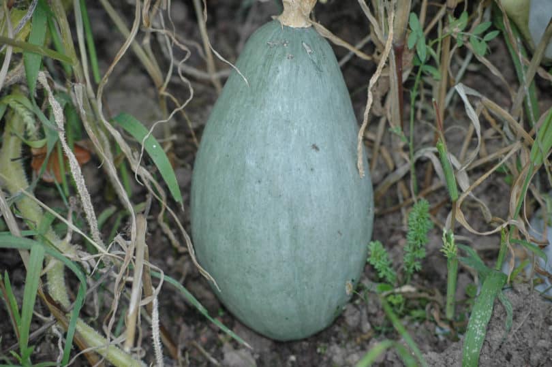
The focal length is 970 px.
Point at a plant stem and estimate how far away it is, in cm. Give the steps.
Location: (411, 132)
Edges: (412, 196), (420, 65)
Apparent size = sqrt((420 - 412)^2 + (196 - 65)^2) = 131 px
True size: about 13.0 cm
Depth = focal length * true size / apparent size = 970 * 13.0 / 131 = 96.3 cm
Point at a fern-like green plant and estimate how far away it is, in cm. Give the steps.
Location: (416, 237)
Edges: (407, 282), (423, 199)
Apparent size = sqrt((423 - 407)^2 + (282 - 199)^2) = 85 px
True size: about 8.0 cm
Depth = focal length * true size / apparent size = 970 * 8.0 / 85 = 91.3 cm
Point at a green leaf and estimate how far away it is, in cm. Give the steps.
Location: (30, 295)
Edges: (23, 359), (38, 245)
Apparent size = sqrt((38 - 23)^2 + (359 - 245)^2) = 115 px
True size: about 9.6 cm
Depth = focal length * true size / apparent size = 970 * 9.6 / 115 = 81.0 cm
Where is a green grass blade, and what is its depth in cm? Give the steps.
Location: (518, 66)
Edges: (495, 6), (535, 123)
Apparent size = sqrt((535 - 495)^2 + (123 - 6)^2) = 124 px
True size: about 12.0 cm
Depth = focal length * true size / apparent size = 970 * 12.0 / 124 = 93.9 cm
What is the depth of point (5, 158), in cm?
92.3
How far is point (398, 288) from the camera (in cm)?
97.2
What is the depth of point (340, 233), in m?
0.879
